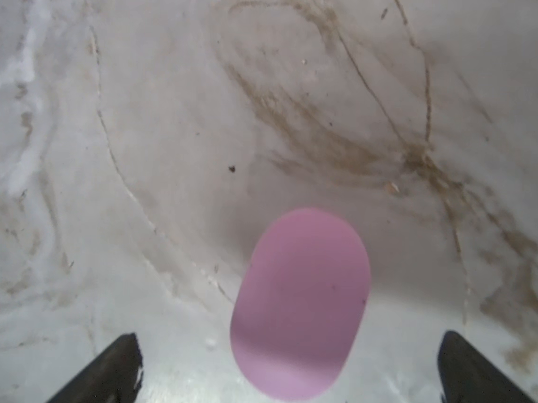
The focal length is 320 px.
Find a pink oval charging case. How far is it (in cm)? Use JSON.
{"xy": [302, 306], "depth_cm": 10.3}
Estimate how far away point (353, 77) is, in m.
0.13
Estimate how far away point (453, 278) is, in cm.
12.0
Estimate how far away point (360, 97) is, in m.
0.13
